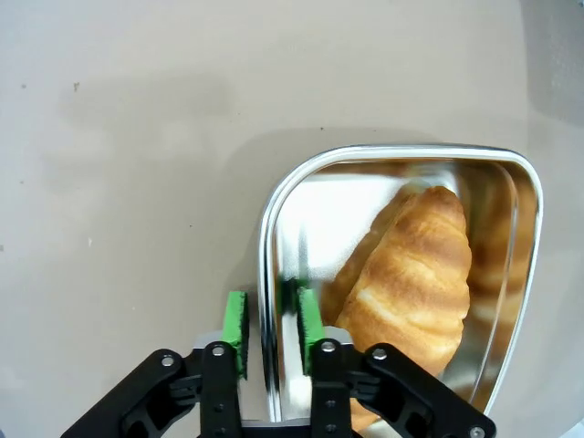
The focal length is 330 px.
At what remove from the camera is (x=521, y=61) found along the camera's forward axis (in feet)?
0.52

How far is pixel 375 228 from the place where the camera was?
16.1 centimetres

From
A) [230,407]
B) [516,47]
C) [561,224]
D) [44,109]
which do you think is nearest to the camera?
[230,407]

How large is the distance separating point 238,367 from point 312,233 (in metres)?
0.07

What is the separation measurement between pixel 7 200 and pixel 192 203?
10.5 centimetres

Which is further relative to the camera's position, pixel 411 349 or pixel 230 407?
pixel 411 349

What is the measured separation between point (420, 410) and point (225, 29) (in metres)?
0.17

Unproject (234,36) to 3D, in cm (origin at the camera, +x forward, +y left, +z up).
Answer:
(13.1, 2.6, 8.5)

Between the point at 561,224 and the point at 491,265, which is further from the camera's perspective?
the point at 561,224

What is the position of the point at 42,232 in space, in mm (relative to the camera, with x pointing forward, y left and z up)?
(136, 127, -4)

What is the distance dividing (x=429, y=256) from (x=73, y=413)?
241 mm

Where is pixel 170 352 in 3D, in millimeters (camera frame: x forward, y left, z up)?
(100, 41, -43)

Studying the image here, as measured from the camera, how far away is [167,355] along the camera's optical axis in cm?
9.9

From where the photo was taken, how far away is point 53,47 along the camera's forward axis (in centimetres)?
11.4

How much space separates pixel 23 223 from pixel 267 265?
0.431 ft

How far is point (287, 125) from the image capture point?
0.15 metres

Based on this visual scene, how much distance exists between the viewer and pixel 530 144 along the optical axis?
0.568 ft

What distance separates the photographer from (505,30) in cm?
15.1

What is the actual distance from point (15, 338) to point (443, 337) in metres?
0.24

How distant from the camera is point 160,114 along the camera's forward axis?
135 mm

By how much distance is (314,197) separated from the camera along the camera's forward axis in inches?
6.01

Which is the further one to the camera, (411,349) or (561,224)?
(561,224)

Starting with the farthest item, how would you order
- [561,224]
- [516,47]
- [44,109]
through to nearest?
[561,224] > [516,47] > [44,109]
